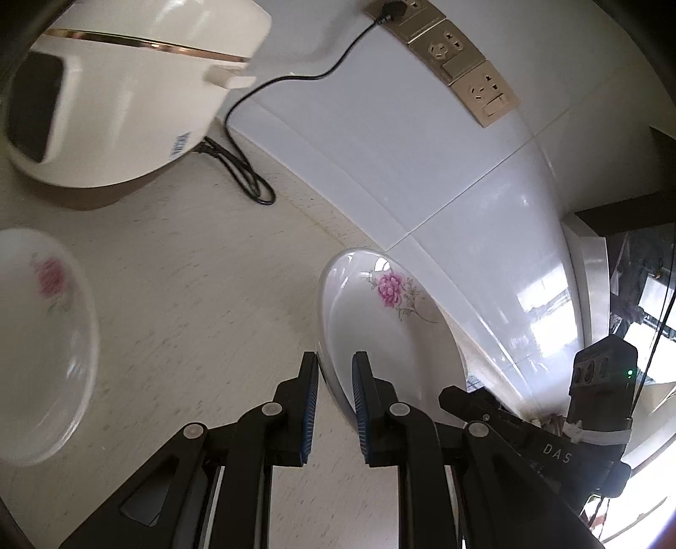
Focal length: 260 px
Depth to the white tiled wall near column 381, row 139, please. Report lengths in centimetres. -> I'd estimate 33.1 cm.
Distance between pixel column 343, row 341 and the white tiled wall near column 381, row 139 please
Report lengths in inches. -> 12.6 in or so.
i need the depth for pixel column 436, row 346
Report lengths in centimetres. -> About 18.4 cm.
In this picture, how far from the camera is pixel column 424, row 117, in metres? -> It's about 0.298 m away.
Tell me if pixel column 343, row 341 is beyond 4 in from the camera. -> Yes
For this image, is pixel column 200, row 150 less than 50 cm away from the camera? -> Yes
